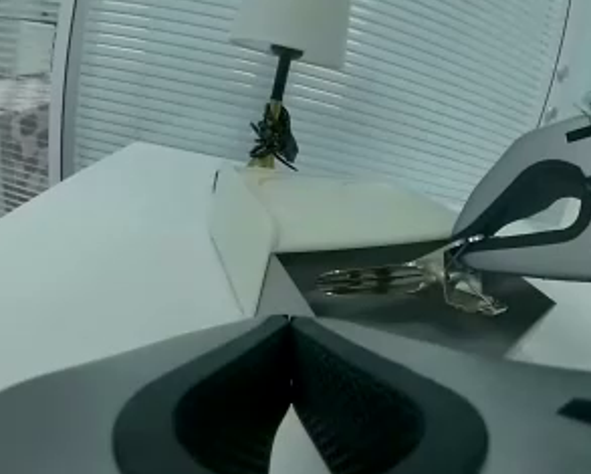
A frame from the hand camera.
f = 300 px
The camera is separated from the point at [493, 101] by 582 mm.
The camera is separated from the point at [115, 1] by 424 mm.
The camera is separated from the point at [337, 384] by 82 mm.
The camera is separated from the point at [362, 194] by 325 mm.
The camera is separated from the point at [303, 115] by 576 mm.
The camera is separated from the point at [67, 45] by 433 mm.
